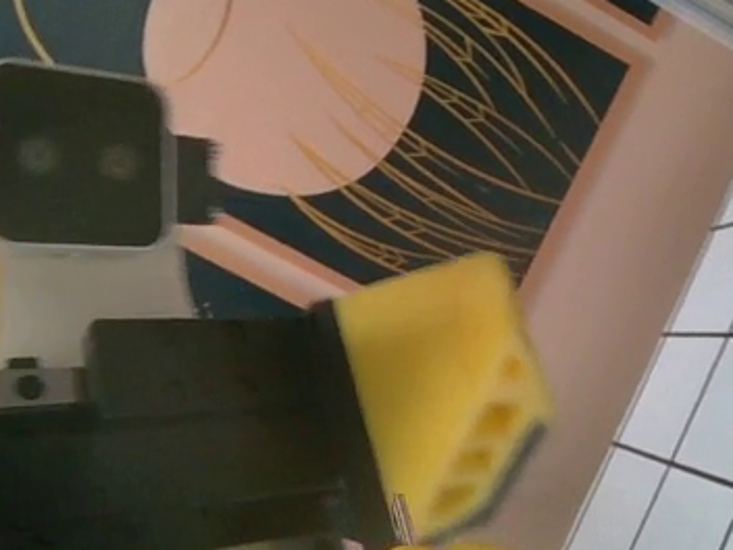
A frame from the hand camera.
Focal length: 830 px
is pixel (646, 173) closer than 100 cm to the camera yes
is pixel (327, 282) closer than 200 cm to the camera yes
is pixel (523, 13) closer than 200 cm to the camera yes
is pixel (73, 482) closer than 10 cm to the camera no
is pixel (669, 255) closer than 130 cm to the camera yes
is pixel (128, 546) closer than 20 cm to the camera yes
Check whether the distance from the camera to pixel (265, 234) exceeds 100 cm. no
